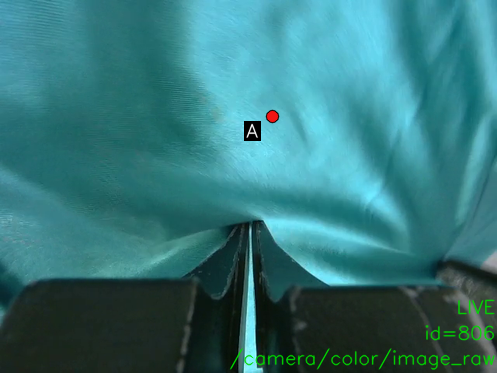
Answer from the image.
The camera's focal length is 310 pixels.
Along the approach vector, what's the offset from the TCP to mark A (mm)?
20 millimeters.

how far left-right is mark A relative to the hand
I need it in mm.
Right: 10 millimeters.

